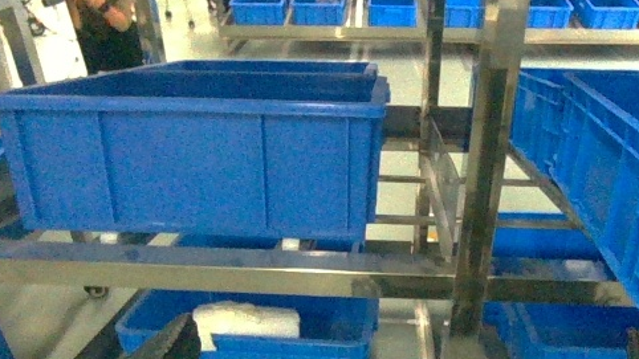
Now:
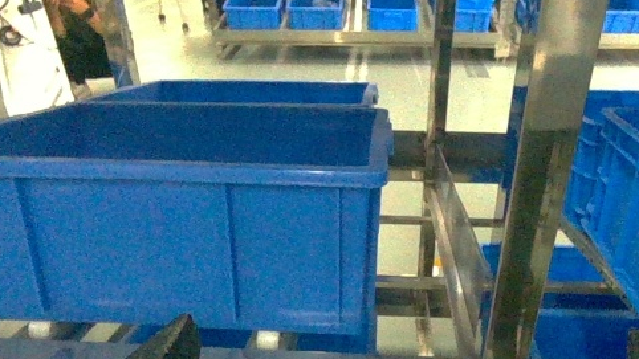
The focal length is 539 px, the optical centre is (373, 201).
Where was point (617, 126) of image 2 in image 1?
[573, 84]
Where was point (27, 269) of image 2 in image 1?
[101, 188]
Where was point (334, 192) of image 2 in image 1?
[344, 122]
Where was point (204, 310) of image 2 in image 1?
[242, 220]
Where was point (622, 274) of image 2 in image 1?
[578, 204]
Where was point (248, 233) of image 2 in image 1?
[277, 157]
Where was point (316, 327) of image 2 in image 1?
[329, 235]
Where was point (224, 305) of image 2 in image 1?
[257, 215]
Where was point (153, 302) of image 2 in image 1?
[200, 215]
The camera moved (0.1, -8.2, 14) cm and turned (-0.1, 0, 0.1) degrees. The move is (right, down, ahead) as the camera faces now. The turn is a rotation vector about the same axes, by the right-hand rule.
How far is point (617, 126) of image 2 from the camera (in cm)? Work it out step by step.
In image 1: (573, 84)
Lens distortion: small
Without the rotation = (573, 84) rotated by (0.1, 0, -0.1) degrees = (573, 83)
Parallax in x = 573 - 617 = -44 px
Pixels from centre = 573 - 373 = 200 px
Depth = (focal length · move right - pixels from centre · move ahead) / parallax = (539 · 0.1 - 200 · 14) / (-44) = (53.9 - 2800) / (-44) = -2746.1 / (-44) = 62.4 cm
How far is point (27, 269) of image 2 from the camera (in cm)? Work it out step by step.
In image 1: (101, 188)
Lens distortion: small
Without the rotation = (101, 188) rotated by (0.1, 0, -0.1) degrees = (101, 188)
Parallax in y = 188 - 269 = -81 px
Pixels from centre = 188 - 201 = -13 px
Depth = (focal length · move down - pixels from centre · move ahead) / parallax = (539 · (-8.2) - (-13) · 14) / (-81) = (-4419.8 - (-182)) / (-81) = -4237.8 / (-81) = 52.3 cm
